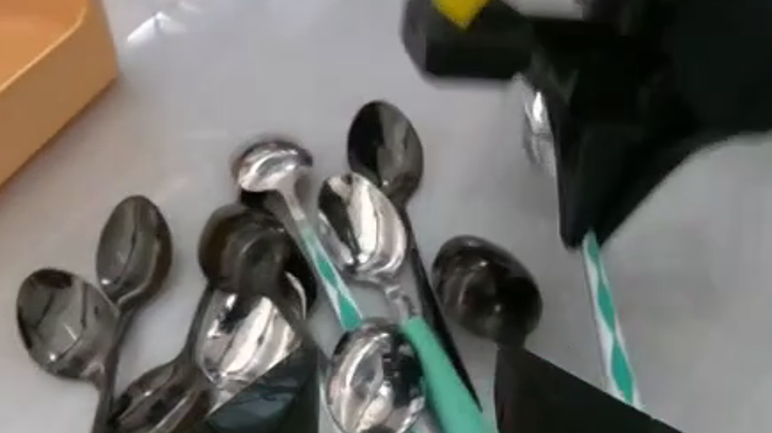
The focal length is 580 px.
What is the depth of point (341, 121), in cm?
32.8
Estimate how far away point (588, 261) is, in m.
0.249
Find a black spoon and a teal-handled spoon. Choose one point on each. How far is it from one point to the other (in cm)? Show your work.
Black spoon: at (488, 293), depth: about 25.0 cm
Teal-handled spoon: at (366, 233), depth: about 26.8 cm
Gap in the image plane: about 5.9 cm
Depth gap = 26.8 - 25.0 = 1.8 cm
Total distance = sqrt(gap in the image plane^2 + depth gap^2) = sqrt(5.9^2 + 1.8^2) = 6.2 cm
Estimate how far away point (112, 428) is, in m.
0.223
